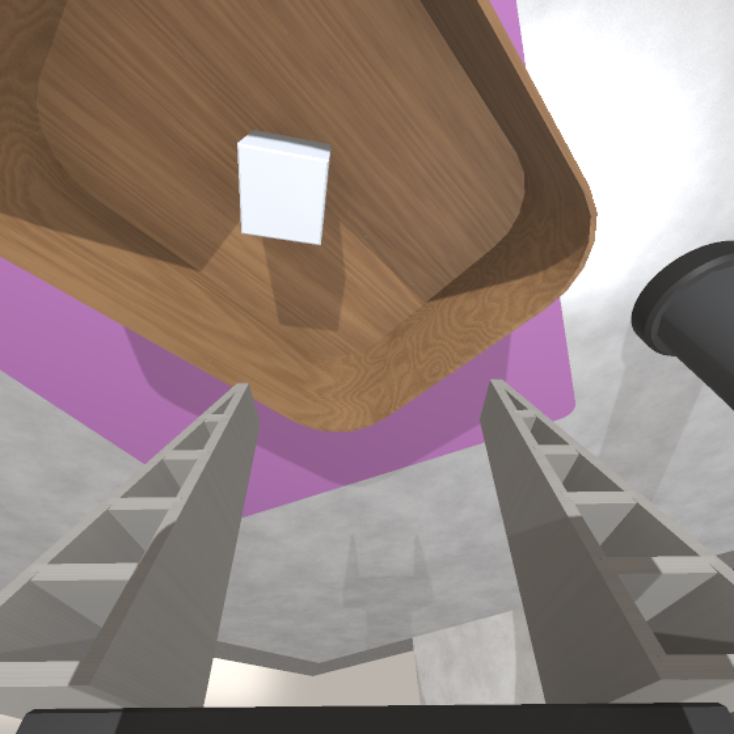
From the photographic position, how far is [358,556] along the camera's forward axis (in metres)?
0.56

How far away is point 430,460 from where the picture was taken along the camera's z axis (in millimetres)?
411

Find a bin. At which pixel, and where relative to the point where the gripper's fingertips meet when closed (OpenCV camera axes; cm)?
(405, 202), offset (2.3, -11.2, 12.9)

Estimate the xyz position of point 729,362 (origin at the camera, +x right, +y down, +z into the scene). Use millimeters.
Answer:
(220, -3, 223)

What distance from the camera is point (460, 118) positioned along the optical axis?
0.20m

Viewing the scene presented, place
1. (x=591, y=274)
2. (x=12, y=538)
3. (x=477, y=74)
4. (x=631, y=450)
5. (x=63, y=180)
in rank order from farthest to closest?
(x=12, y=538), (x=631, y=450), (x=591, y=274), (x=63, y=180), (x=477, y=74)

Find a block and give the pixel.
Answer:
(282, 186)

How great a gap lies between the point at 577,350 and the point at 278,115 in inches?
11.22

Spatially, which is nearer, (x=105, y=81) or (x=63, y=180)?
(x=105, y=81)

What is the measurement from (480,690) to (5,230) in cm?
155.7

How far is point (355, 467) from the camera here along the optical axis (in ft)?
1.35

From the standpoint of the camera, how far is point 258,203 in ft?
0.61

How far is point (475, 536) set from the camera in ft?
1.76

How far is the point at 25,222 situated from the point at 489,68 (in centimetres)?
22.1

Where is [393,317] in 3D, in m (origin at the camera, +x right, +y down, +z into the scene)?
(0.021, -0.038, 0.282)

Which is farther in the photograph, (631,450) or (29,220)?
(631,450)

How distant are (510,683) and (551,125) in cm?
148.9

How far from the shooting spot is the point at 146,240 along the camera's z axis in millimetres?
229

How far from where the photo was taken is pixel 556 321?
296 millimetres
